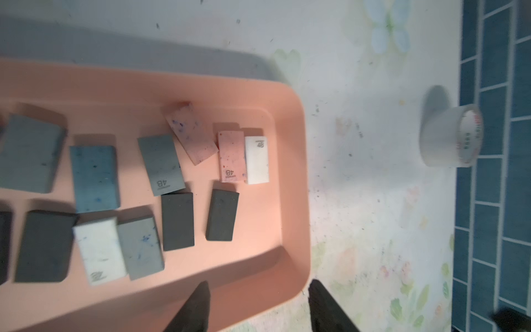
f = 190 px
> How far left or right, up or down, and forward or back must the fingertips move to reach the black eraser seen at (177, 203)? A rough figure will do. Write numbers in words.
Seven centimetres to the left, zero centimetres up, seven centimetres forward.
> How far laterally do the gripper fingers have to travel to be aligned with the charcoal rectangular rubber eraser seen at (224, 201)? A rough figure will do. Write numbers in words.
Three centimetres to the left.
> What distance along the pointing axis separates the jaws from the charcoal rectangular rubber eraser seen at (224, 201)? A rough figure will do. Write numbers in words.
Eight centimetres.
